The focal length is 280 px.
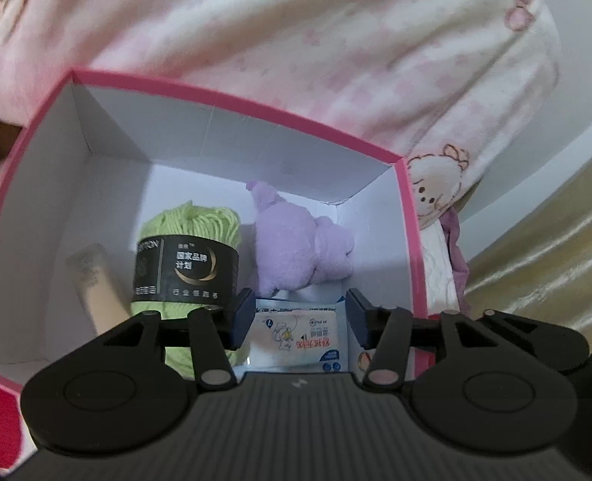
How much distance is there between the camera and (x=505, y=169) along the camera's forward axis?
0.581 metres

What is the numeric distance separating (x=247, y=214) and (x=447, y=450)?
0.814 ft

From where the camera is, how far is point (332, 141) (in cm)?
21.6

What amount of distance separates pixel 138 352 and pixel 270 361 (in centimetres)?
14.6

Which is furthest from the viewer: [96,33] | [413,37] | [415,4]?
[413,37]

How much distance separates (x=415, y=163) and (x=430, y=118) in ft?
0.171

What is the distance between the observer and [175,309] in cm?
15.1

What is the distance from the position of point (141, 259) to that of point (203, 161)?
115 millimetres

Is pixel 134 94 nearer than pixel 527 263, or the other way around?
pixel 134 94

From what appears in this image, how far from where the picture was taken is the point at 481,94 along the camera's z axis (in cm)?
21.2

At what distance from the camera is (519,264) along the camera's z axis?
1.563 ft

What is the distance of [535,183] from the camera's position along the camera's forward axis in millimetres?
591

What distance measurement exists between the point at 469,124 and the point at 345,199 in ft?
0.529

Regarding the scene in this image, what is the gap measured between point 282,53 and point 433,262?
32.0 cm

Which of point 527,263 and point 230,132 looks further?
point 527,263

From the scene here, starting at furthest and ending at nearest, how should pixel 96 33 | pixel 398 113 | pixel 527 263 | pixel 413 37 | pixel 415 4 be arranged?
pixel 527 263
pixel 398 113
pixel 413 37
pixel 415 4
pixel 96 33

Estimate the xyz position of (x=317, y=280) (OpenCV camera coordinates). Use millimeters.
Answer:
(20, 37, 260)

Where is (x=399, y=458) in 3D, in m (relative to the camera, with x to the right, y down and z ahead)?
(0.018, 0.040, 0.038)

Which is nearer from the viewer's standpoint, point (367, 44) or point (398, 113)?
point (367, 44)

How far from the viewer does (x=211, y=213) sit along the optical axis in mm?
187

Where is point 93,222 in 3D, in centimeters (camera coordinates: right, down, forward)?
(-17.4, -1.4, 20.0)

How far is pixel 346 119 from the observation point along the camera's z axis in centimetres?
22.6

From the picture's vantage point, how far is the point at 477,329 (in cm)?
7.5
